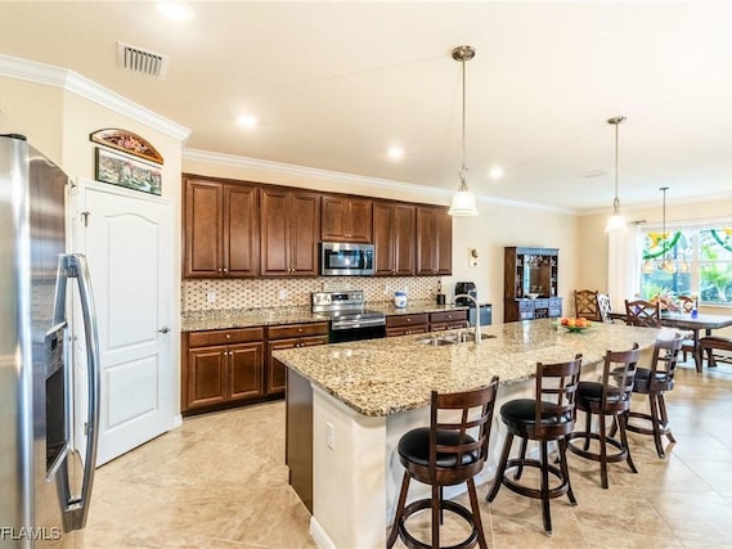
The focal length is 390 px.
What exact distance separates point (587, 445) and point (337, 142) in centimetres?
347

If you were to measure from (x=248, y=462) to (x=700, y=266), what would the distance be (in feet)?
24.9

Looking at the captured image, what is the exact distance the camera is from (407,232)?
547 cm

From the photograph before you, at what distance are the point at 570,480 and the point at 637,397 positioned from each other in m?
1.35

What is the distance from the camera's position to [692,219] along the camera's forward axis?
6393 mm

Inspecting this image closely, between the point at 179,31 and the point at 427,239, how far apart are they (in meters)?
4.08

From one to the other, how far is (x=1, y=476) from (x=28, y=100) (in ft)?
8.52

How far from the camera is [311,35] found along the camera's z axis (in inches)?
84.8

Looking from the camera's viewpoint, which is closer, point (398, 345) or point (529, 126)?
point (398, 345)

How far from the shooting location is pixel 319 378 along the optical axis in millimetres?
1982

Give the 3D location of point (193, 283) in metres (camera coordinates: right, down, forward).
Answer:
(-1.85, 0.10, 4.30)

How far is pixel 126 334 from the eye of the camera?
122 inches

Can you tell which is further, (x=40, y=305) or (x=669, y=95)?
(x=669, y=95)

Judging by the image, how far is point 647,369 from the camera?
3.10 m

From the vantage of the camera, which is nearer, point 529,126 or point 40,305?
point 40,305

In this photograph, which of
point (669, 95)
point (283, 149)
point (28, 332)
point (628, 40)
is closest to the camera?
point (28, 332)

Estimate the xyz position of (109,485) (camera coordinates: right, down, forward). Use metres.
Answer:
(-1.68, 1.39, 2.65)

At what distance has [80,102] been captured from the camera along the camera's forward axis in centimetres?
278

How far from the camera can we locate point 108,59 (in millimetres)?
2464

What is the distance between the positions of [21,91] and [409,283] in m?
4.63

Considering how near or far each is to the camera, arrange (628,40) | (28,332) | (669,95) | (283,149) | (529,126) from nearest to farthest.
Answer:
1. (28,332)
2. (628,40)
3. (669,95)
4. (529,126)
5. (283,149)

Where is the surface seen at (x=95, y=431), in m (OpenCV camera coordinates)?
(-0.89, 0.52, 1.33)

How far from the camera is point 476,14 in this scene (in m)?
1.93
